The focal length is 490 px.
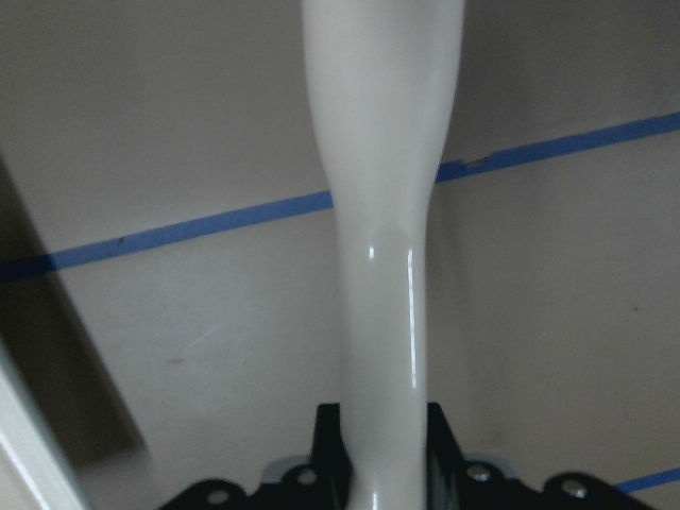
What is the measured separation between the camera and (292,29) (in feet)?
0.834

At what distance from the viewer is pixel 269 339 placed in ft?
0.962

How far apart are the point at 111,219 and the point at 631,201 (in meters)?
0.302

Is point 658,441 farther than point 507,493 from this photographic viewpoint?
Yes

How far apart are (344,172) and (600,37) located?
22.4 centimetres

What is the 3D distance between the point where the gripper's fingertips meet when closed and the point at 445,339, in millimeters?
154

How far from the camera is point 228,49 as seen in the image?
25.3 centimetres

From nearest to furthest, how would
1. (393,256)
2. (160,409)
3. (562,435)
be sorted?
(393,256)
(160,409)
(562,435)

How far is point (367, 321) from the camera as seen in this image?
127mm

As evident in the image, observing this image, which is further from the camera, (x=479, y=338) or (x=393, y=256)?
(x=479, y=338)

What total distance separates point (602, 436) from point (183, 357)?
0.281m

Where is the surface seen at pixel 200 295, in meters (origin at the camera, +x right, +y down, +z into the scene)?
(-0.084, 0.025, 0.283)

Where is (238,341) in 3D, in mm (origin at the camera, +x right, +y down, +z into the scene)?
(-64, 53, 292)

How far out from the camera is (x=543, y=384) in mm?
319

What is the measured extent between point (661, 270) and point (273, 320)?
244 millimetres

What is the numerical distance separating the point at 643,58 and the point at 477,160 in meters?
0.110

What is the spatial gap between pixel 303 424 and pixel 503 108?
0.733 feet

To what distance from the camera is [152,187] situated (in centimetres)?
26.6

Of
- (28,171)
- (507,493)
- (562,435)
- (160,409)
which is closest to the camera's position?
(507,493)

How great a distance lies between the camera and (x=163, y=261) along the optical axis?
0.276 metres

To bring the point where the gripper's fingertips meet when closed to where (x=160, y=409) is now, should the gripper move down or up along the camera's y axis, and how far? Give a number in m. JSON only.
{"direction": "down", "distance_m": 0.036}

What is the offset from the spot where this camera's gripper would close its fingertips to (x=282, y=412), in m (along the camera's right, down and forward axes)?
(-0.051, 0.040, 0.146)

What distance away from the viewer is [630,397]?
0.328m

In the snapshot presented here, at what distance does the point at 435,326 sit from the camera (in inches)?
11.89

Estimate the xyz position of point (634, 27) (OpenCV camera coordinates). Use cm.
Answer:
(16.1, -12.5, 27.2)

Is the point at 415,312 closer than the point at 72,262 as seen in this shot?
Yes

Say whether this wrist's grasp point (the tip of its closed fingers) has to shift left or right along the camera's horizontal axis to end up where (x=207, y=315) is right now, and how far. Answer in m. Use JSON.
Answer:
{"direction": "left", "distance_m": 0.092}
